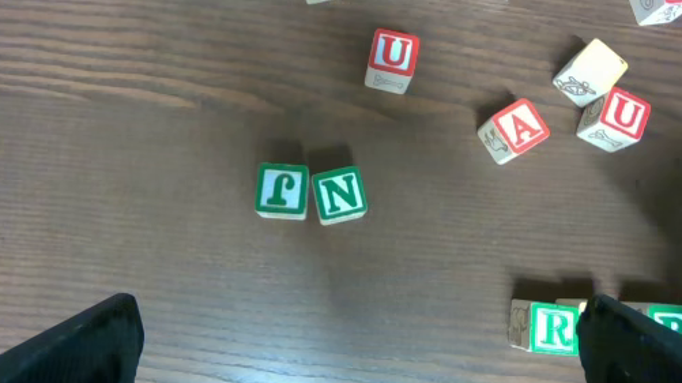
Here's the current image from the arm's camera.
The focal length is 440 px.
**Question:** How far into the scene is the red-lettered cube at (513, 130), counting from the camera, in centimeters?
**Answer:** 28.6 centimeters

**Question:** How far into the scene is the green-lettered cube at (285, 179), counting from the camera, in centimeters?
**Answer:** 26.8 centimeters

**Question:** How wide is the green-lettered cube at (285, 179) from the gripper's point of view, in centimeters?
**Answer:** 2.9 centimeters

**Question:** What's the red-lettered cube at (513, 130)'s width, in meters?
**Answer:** 0.038 meters

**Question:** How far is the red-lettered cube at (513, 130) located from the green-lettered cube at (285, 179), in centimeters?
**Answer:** 14.9 centimeters

